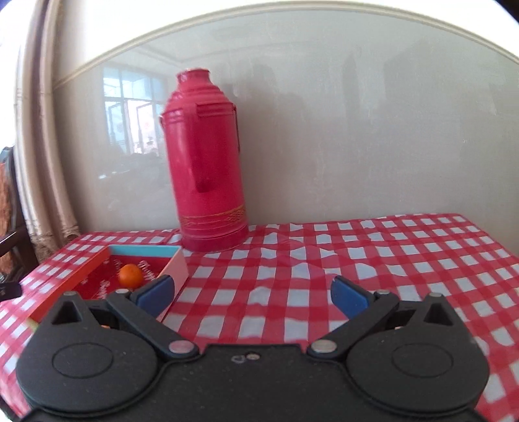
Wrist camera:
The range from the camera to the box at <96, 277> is 36.0 centimetres.
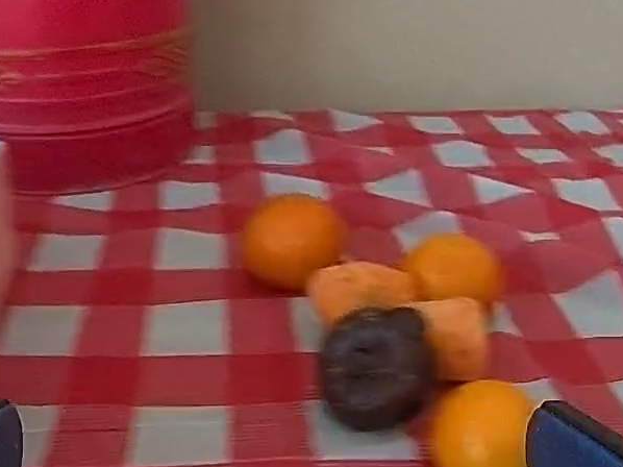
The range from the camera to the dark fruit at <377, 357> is 23.5 centimetres.
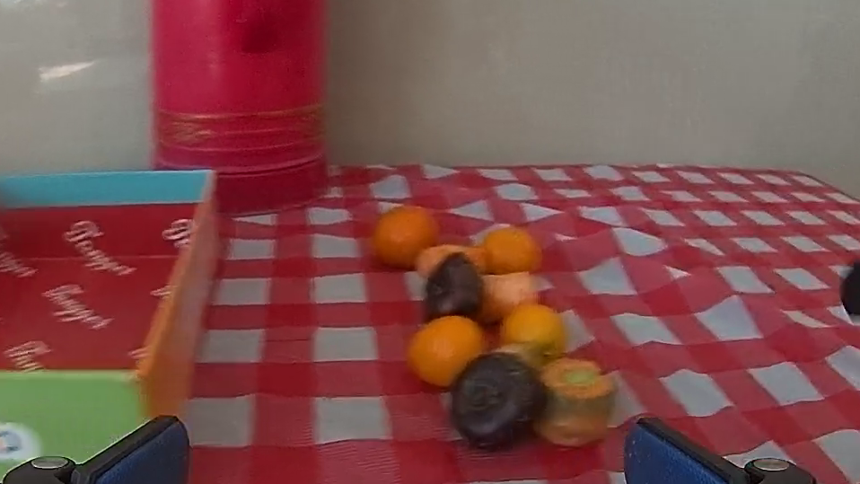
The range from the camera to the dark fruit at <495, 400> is 25.2 centimetres.
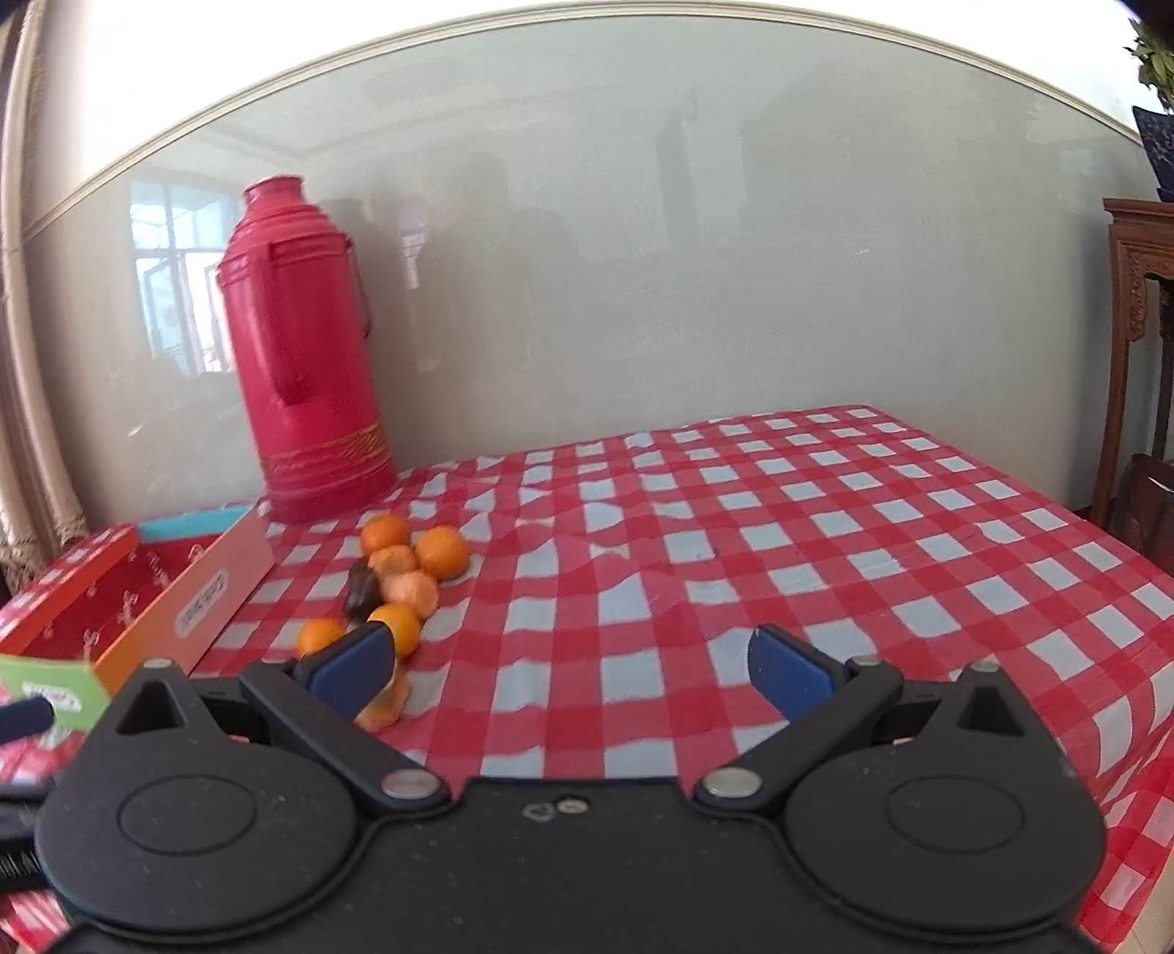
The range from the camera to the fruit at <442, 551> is 36.4 centimetres.
